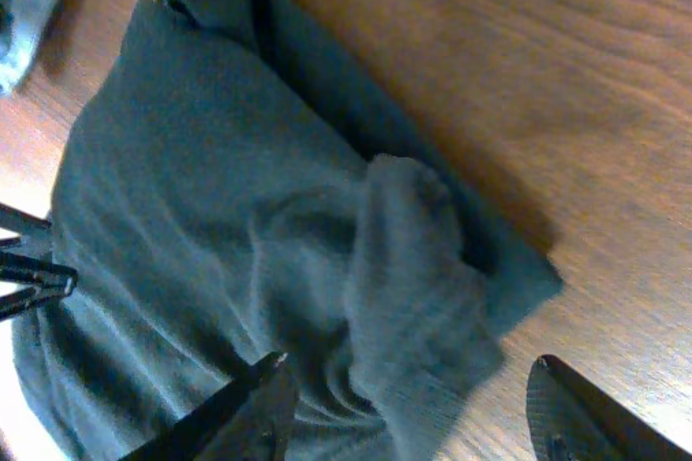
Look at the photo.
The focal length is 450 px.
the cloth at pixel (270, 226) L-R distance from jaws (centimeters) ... 4.6 to the left
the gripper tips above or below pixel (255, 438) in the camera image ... above
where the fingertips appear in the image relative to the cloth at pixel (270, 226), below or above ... below
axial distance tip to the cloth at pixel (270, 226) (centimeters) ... 5.8
